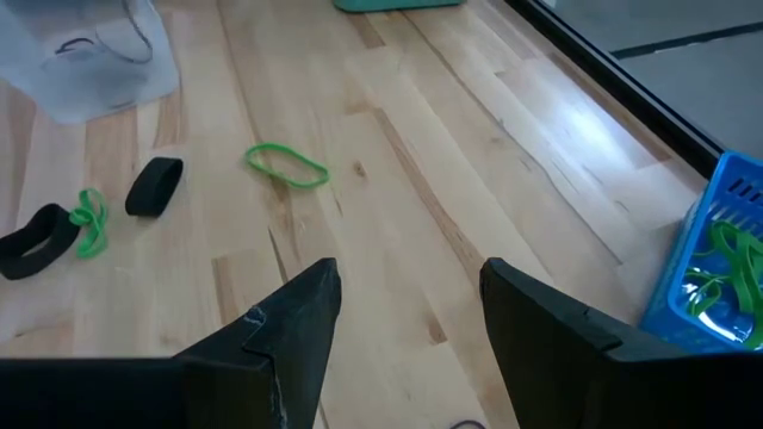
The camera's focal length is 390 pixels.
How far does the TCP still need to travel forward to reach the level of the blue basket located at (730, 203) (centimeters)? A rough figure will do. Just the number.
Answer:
17
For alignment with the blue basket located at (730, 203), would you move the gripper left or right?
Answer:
right
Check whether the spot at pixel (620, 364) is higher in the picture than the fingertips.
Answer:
no
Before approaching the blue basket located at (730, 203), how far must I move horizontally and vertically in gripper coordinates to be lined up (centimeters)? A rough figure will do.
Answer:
right by 25 and down by 4
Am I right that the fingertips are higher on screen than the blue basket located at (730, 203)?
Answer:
no
